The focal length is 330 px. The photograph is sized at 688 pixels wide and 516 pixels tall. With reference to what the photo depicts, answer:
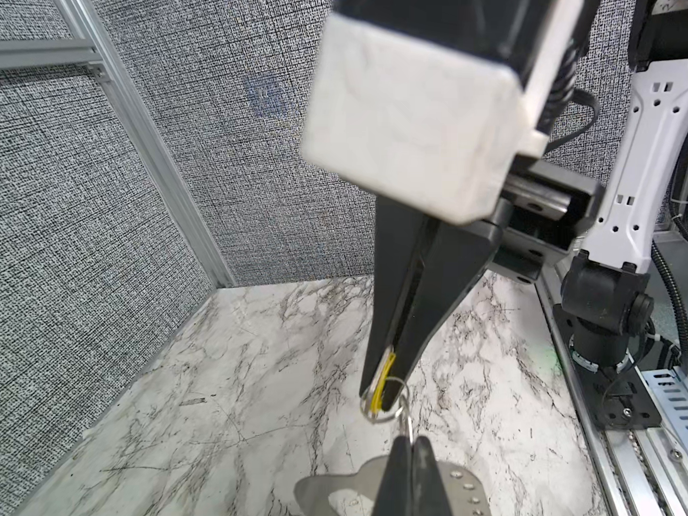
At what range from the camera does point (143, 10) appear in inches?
25.84

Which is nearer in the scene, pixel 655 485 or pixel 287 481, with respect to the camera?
pixel 655 485

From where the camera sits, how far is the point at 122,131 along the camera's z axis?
74.3 cm

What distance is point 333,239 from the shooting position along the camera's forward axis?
784 mm

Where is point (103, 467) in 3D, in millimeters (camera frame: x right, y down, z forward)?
(-321, 270, 527)

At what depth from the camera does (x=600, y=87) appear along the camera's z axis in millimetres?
499

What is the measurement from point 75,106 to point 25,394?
0.434 meters

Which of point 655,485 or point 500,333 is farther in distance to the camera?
point 500,333

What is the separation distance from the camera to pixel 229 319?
0.738 metres

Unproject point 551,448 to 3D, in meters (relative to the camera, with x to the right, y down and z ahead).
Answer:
(0.233, 0.201, 0.333)

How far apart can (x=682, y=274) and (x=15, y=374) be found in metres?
1.026

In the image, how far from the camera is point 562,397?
0.374 metres

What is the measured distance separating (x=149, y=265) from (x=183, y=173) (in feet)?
0.641

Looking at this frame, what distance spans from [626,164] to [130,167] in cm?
83.3

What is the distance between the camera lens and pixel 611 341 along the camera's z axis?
348 mm

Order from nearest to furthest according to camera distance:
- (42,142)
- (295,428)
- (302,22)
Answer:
(295,428) < (302,22) < (42,142)

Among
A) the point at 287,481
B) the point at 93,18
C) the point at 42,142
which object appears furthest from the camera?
the point at 93,18

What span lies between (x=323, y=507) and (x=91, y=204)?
0.617m

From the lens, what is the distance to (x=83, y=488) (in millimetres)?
509

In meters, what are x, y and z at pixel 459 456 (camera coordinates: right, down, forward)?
(0.135, 0.215, 0.362)

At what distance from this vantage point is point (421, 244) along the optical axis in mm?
120

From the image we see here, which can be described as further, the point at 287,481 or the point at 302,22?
the point at 302,22

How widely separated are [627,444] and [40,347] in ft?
2.646
